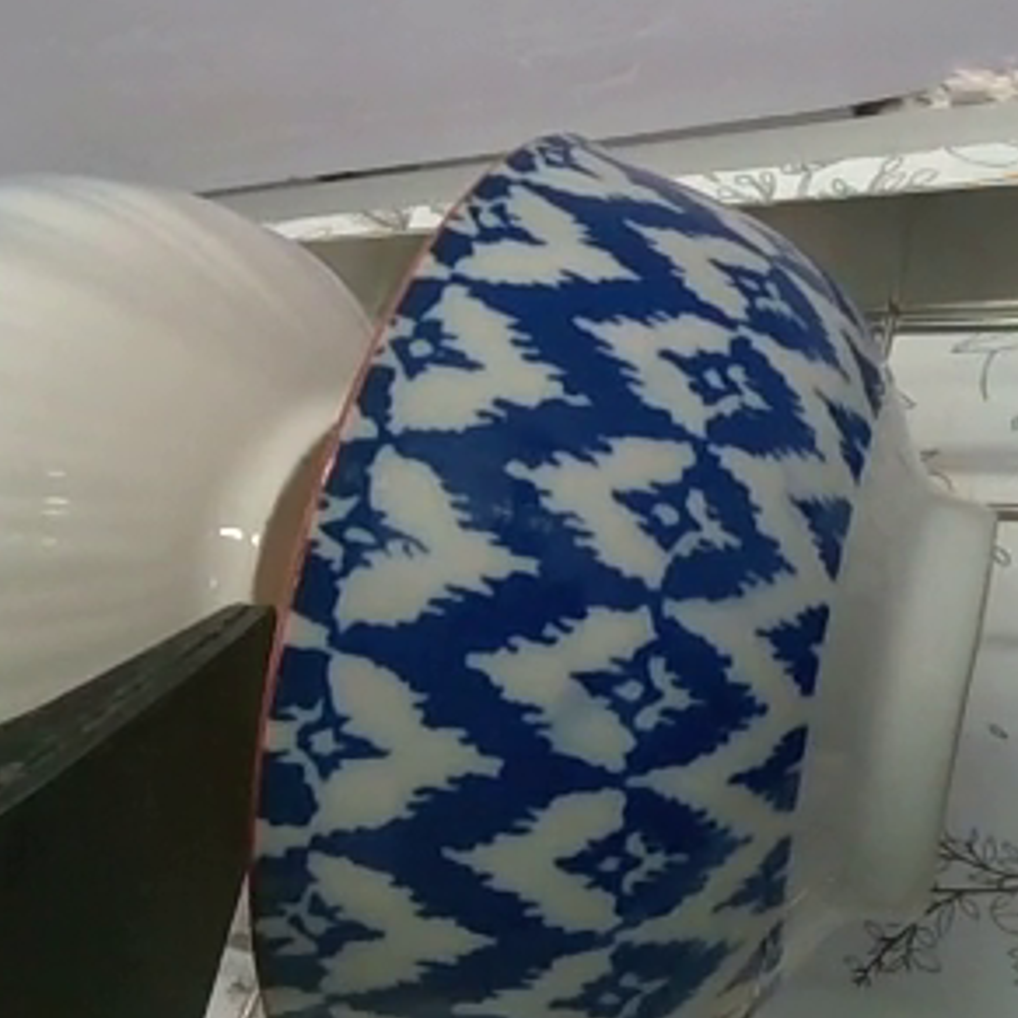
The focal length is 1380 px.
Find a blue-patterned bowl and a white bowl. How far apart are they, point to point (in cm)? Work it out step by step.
Blue-patterned bowl: pixel (522, 886), depth ≈ 11.9 cm
White bowl: pixel (12, 425), depth ≈ 15.6 cm
Difference across the image ≈ 7.4 cm
Depth difference = 15.6 − 11.9 = 3.7 cm
Distance = √(difference across the image² + depth difference²) = √(7.4² + 3.7²) = 8.3 cm
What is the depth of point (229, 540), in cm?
16.1
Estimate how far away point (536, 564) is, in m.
0.117
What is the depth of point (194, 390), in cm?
16.7
